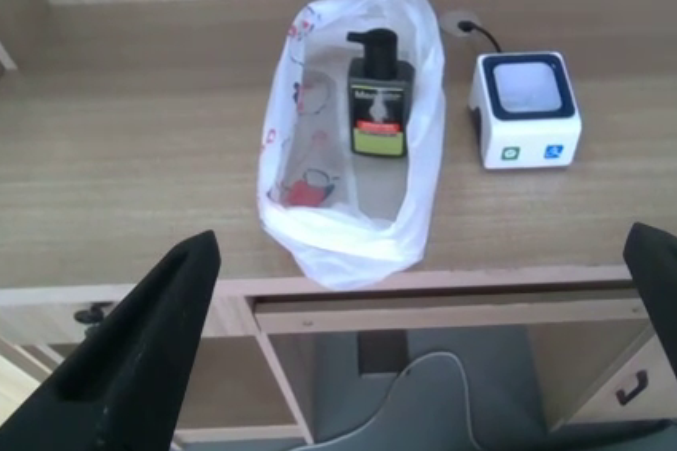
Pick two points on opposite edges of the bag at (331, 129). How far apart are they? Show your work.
Real span ≈ 16.0 cm
Edge pixels: (265, 122), (441, 141)
Span in the image = √((441 - 265)² + (141 - 122)²) = 177 px
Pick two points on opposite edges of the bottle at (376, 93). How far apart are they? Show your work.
Real span ≈ 6.1 cm
Edge pixels: (348, 93), (411, 93)
Span in the image = 411 - 348 = 63 px
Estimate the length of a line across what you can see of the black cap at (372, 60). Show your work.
Real span ≈ 4.0 cm
Edge pixels: (372, 31), (372, 77)
Span in the image = 77 - 31 = 46 px
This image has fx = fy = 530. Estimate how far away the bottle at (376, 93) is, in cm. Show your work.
Distance = focal length × real span / span in the image = 530 × 6.1 / 63 = 51.3 cm
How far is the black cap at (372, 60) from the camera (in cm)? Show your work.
Distance = focal length × real span / span in the image = 530 × 4.0 / 46 = 46.1 cm
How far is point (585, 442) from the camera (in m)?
1.104
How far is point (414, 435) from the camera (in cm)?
111.3
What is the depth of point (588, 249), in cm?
50.6
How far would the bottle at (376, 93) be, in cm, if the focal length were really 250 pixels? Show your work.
Distance = focal length × real span / span in the image = 250 × 6.1 / 63 = 24.2 cm
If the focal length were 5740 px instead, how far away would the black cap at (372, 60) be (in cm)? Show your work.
Distance = focal length × real span / span in the image = 5740 × 4.0 / 46 = 499.1 cm
